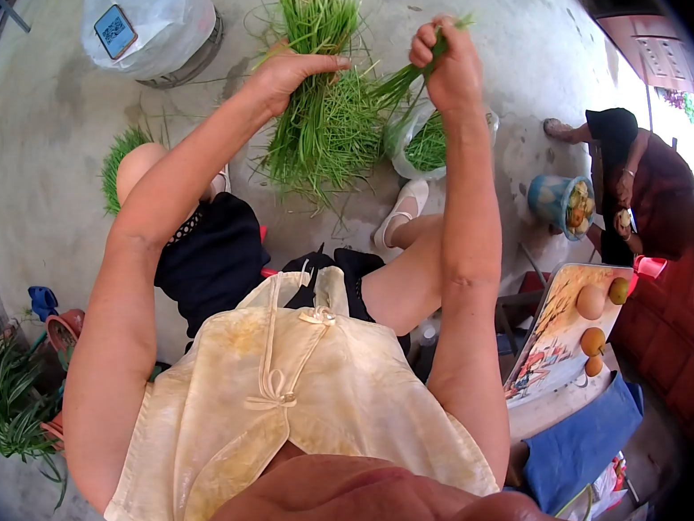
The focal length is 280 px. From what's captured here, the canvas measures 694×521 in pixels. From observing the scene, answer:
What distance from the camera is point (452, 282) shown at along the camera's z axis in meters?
0.355

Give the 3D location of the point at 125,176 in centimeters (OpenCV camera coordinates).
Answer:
(-28.6, -11.0, 25.7)

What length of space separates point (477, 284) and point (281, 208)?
0.597 m

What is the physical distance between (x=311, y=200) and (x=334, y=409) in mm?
658

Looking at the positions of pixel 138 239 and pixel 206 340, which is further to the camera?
pixel 138 239

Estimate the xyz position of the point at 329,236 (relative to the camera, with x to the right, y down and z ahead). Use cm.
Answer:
(-5.5, -7.4, 84.7)

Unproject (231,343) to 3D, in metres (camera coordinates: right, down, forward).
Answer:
(-0.112, 0.082, 0.244)

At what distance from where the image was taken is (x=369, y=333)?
1.058 feet

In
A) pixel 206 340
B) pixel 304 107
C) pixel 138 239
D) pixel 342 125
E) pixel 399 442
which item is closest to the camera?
pixel 399 442

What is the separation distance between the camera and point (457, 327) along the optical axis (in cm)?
29.2

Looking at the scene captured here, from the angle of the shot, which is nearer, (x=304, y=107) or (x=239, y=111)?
(x=239, y=111)

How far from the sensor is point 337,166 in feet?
2.452

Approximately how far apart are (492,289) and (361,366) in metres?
0.197

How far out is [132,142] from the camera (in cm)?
58.8

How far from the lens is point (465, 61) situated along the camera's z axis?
208mm

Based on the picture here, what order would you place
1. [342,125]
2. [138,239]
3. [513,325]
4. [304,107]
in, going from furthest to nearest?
[513,325] > [342,125] > [304,107] > [138,239]

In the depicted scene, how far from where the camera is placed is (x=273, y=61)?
22.3 centimetres

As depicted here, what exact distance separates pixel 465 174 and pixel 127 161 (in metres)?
0.429

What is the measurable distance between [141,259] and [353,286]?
0.368 metres

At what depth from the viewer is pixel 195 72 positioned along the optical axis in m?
0.565

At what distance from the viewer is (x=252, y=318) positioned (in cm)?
29.1

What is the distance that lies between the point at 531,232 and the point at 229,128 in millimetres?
1166

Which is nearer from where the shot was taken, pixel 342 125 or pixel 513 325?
pixel 342 125
